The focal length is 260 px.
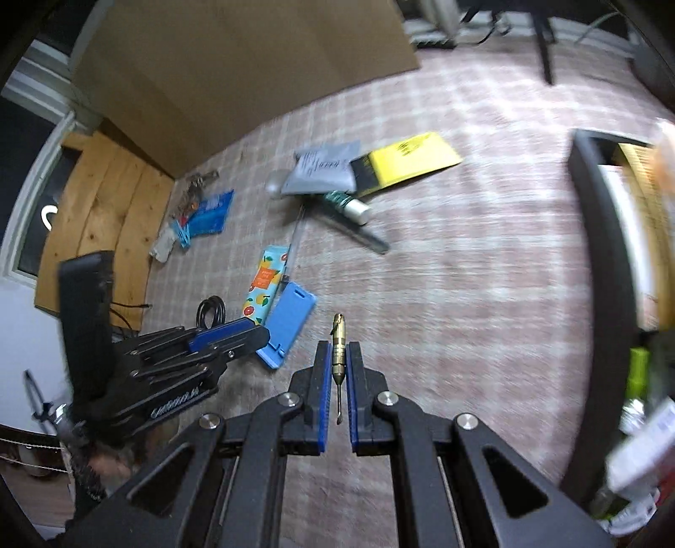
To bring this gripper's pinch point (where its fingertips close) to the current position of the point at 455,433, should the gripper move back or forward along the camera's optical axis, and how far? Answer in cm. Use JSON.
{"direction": "back", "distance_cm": 6.9}

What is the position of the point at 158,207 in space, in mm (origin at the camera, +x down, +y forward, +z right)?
(-165, 460, -401)

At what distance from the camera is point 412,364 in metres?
0.17

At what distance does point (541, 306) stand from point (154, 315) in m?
0.54

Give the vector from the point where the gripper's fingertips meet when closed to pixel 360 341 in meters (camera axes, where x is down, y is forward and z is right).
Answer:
(0.010, 0.067, 0.017)

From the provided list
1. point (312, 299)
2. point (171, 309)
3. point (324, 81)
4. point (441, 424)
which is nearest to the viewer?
point (441, 424)

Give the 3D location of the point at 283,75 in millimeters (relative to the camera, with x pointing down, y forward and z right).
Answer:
(-293, 276, -77)

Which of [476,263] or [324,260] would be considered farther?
[324,260]

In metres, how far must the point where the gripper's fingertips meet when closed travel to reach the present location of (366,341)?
0.07

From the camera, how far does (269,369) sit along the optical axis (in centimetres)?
23.1

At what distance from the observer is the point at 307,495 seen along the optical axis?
0.18m

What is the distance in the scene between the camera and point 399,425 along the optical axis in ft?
0.21

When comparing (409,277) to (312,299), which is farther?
(312,299)

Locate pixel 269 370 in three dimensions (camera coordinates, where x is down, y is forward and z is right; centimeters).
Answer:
(8.6, 23.1, -6.5)

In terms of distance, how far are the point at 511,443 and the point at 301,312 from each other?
0.20m

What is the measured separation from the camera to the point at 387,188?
0.722 ft

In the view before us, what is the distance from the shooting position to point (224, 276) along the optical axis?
297 millimetres

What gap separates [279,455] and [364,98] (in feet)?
1.17

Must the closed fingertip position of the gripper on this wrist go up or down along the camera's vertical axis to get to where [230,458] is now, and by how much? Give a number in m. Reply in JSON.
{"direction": "down", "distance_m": 0.018}

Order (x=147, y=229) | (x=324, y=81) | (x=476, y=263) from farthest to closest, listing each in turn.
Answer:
(x=147, y=229) → (x=324, y=81) → (x=476, y=263)

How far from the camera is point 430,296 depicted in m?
0.18

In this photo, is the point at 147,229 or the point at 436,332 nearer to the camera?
the point at 436,332

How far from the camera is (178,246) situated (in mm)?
387

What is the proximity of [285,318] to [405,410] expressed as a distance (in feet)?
0.57

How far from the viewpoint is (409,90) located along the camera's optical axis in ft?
0.79

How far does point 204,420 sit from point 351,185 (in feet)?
0.71

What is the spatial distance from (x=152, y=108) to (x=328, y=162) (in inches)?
15.16
